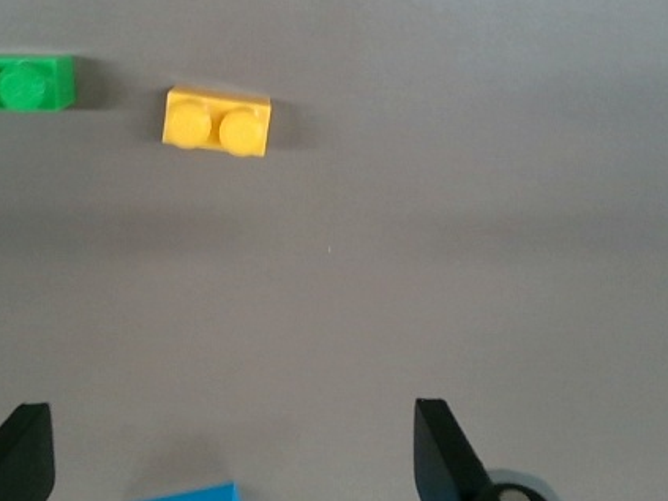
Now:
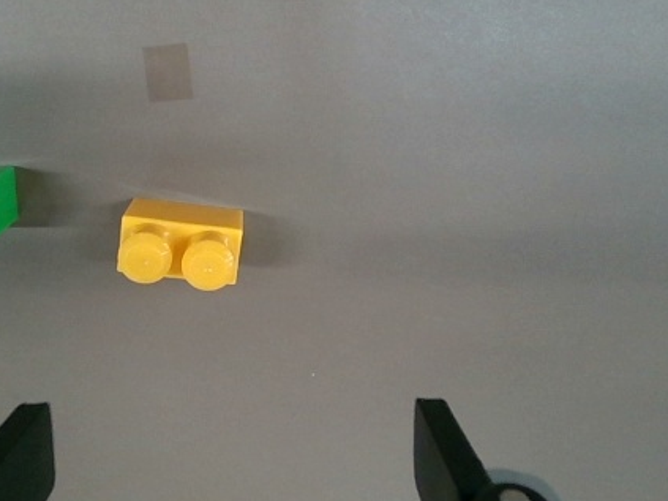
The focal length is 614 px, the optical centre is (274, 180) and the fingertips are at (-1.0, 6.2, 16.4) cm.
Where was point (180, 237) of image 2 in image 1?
[217, 111]
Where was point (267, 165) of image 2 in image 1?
[292, 57]
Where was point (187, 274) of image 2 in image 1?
[223, 139]
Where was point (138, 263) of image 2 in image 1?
[181, 128]
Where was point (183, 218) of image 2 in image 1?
[220, 97]
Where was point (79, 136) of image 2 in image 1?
[129, 29]
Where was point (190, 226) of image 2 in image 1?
[226, 103]
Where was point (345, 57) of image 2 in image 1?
out of view
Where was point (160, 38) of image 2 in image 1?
out of view
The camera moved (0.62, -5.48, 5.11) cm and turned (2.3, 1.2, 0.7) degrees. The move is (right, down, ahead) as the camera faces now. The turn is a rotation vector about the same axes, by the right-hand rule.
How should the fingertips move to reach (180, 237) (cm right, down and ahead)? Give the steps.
Match in image 1: (217, 111)
Lens distortion: small
Corrected for the turn = (217, 111) rotated by (-2.3, -1.2, -0.7) degrees = (204, 137)
Parallax in y = 137 - 237 = -100 px
Pixels from centre = 137 - 180 = -43 px
Depth = (focal length * move down - pixels from centre * move ahead) / parallax = (614 * (-5.48) - (-43) * 5.11) / (-100) = (-3364.72 - (-219.73)) / (-100) = -3144.99 / (-100) = 31.4 cm
Right of the camera = (x - centre x) * depth / focal length = (180 - 274) * 31.4 / 614 = -4.8 cm
Down from the camera = (y - centre y) * depth / focal length = (237 - 180) * 31.4 / 614 = 2.9 cm
Offset = (right, down, depth) - fingertips = (-4.8, 2.9, 31.4) - (-1.0, 6.2, 16.4) = (-3.8, -3.3, 15.0) cm
Is that point where the fingertips would close? no
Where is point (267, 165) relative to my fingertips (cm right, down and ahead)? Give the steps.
Match in image 1: (292, 57)
Lens distortion: small
Corrected for the turn = (292, 57) rotated by (-2.3, -1.2, -0.7) degrees = (278, 82)
Parallax in y = 82 - 165 = -83 px
Pixels from centre = 82 - 180 = -98 px
Depth = (focal length * move down - pixels from centre * move ahead) / parallax = (614 * (-5.48) - (-98) * 5.11) / (-83) = (-3364.72 - (-500.78)) / (-83) = -2863.94 / (-83) = 34.5 cm
Right of the camera = (x - centre x) * depth / focal length = (267 - 274) * 34.5 / 614 = -0.4 cm
Down from the camera = (y - centre y) * depth / focal length = (165 - 180) * 34.5 / 614 = -0.8 cm
Offset = (right, down, depth) - fingertips = (-0.4, -0.8, 34.5) - (-1.0, 6.2, 16.4) = (0.6, -7.0, 18.1) cm
Is that point where the fingertips would close? no
